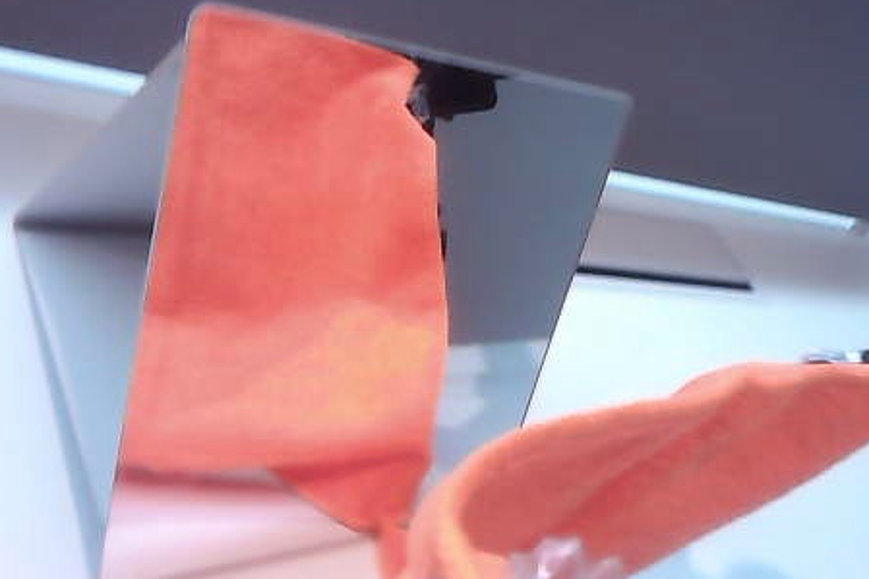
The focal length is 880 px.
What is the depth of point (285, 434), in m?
0.36
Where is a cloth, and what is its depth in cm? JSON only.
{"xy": [295, 337], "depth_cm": 34.6}
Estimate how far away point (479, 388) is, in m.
0.42
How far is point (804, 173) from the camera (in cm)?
95.4
